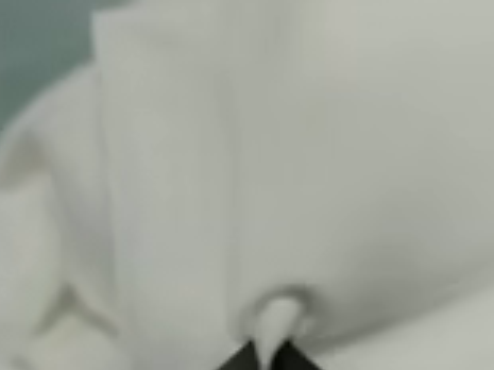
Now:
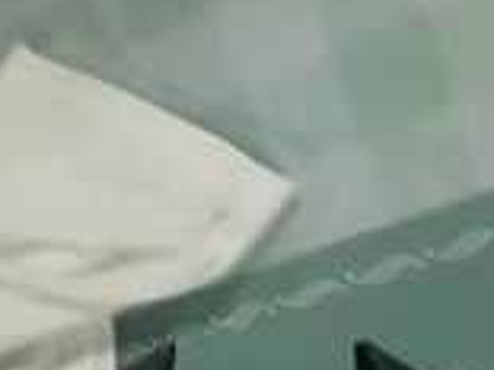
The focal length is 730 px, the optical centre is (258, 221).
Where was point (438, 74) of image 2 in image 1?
out of view
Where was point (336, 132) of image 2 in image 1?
out of view
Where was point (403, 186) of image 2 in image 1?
out of view
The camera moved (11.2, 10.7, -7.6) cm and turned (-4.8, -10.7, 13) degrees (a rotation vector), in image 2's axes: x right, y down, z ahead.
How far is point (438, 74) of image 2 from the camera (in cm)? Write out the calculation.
In image 1: out of view, so can't triangulate
Depth ≈ 30.0 cm
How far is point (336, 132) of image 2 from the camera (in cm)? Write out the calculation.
In image 1: out of view, so can't triangulate
Depth ≈ 32.0 cm
